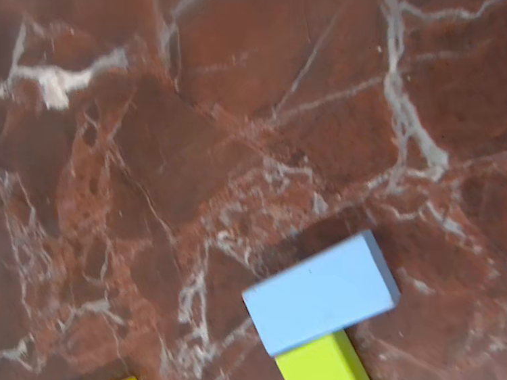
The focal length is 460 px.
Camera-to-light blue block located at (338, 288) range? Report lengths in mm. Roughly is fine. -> approx. 183 millimeters
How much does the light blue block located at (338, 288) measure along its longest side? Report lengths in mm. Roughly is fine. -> approx. 62 millimeters
